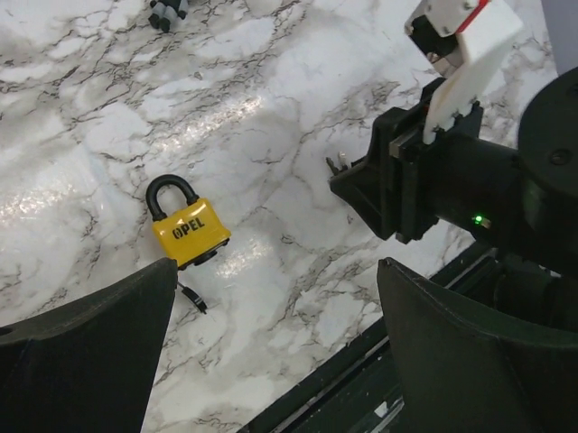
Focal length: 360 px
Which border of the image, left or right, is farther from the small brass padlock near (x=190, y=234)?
Right.
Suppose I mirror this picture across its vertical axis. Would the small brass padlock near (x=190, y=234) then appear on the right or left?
Right.
